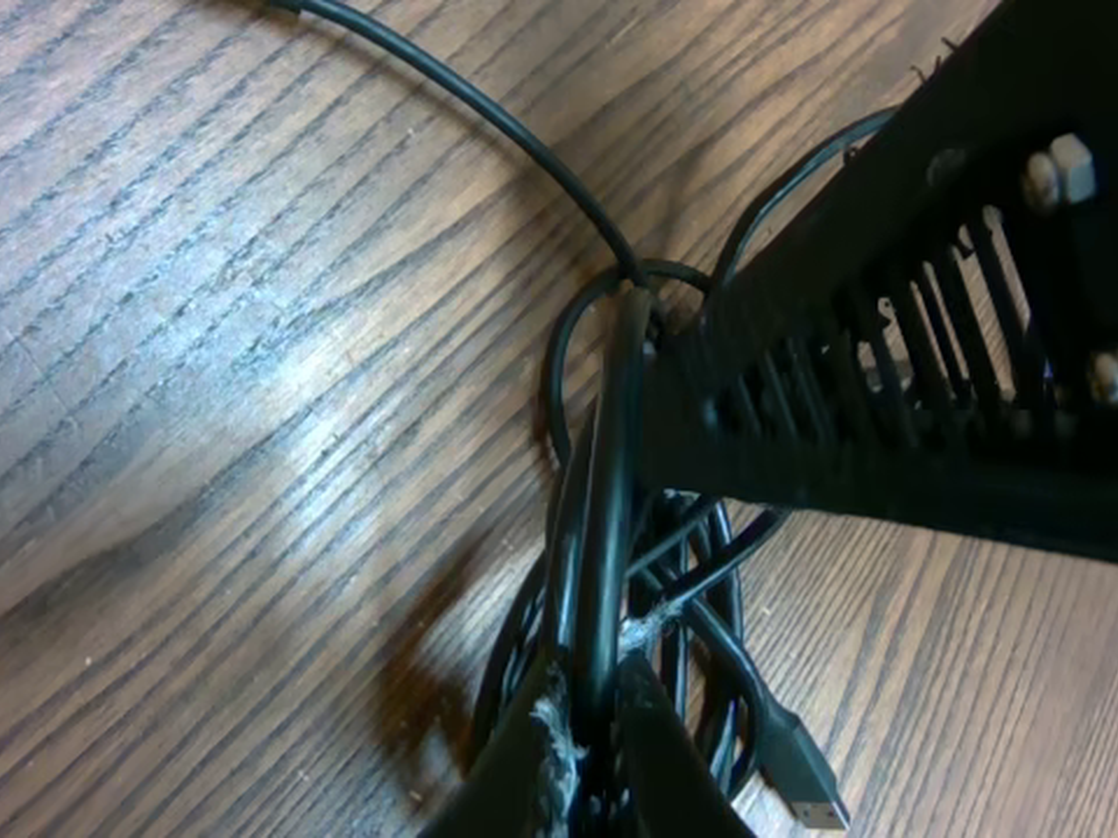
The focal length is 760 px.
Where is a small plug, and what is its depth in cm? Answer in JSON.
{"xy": [795, 767], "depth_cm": 19.5}
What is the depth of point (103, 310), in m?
0.133
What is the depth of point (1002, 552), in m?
0.255
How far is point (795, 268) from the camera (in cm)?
9.5
